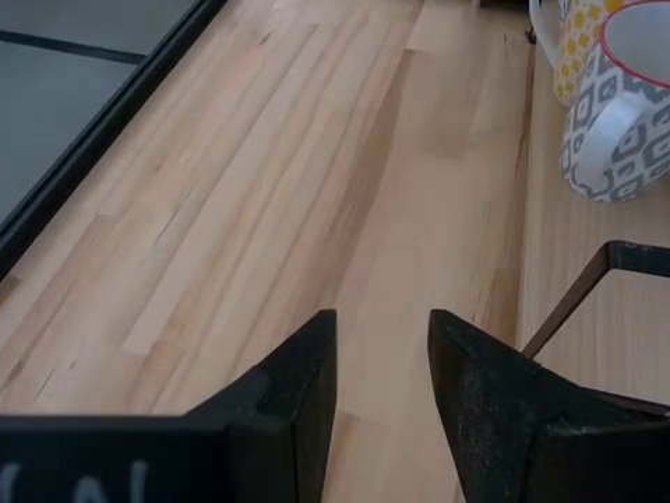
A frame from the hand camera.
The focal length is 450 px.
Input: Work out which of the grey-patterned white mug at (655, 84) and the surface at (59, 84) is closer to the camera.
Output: Looks like the grey-patterned white mug at (655, 84).
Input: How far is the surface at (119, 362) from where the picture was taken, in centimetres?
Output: The surface at (119, 362) sits about 33.4 cm away.
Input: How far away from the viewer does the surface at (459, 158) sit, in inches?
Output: About 16.2 in from the camera.
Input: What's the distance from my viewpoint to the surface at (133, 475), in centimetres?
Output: Looks like 3.5 cm.
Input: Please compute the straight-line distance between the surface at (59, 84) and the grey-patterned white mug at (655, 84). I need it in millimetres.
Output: Around 1985 mm, point to point.
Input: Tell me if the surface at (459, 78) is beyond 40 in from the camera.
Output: No
